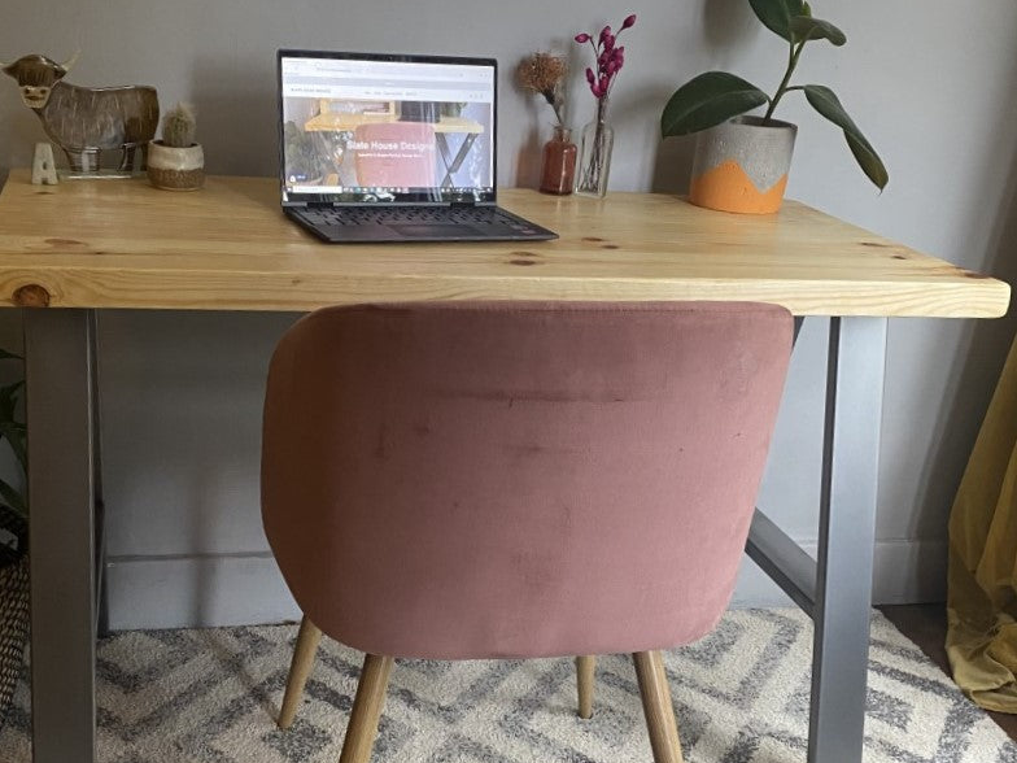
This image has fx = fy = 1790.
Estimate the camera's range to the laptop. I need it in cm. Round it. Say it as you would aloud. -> Two hundred thirty-four centimetres
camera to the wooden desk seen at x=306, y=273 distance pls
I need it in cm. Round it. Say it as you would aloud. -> Two hundred centimetres
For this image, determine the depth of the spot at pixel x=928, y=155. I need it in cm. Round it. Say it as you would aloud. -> Two hundred sixty-nine centimetres
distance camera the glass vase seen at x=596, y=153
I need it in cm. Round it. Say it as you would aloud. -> Two hundred fifty centimetres
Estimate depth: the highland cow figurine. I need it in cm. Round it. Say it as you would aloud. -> Two hundred thirty centimetres
